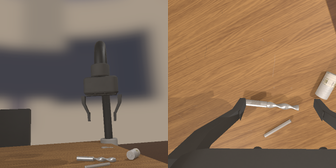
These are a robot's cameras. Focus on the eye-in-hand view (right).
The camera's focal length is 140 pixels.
Q1. Is the battery at column 327, row 85 at less than 0.57m from the camera?
A1. yes

Q2. Which is nearer to us in this shot, point column 264, row 43 or point column 189, row 117?
A2. point column 264, row 43

Q3. What's the camera's distance to point column 305, row 27, in m?
A3. Point column 305, row 27 sits about 0.234m away.

Q4. what depth is point column 316, row 81 at
Report lengths in m.
A4. It's roughly 0.262m from the lens.

Q5. What's the distance to point column 328, row 57 from the camera position, in m?
A5. Somewhere near 0.242m.

Q6. the depth at point column 297, row 78, in m?
A6. Maybe 0.266m.

Q7. distance from the battery at column 327, row 85 to point column 264, row 43, in m?
A7. Close to 0.142m.

